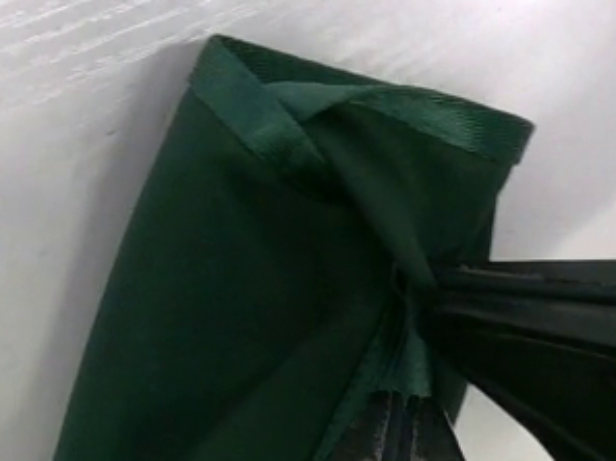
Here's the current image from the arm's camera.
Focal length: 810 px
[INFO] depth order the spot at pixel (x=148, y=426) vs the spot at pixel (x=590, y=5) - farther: spot at pixel (x=590, y=5)
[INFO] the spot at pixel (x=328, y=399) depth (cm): 16.3
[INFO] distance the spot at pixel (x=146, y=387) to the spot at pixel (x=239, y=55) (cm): 6.1
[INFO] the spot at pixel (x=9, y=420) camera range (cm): 15.0
